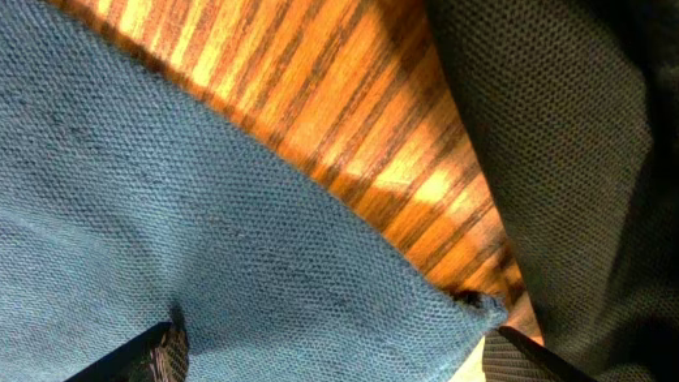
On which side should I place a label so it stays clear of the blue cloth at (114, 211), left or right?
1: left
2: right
2
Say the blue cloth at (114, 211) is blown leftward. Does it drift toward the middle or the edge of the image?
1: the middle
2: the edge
2
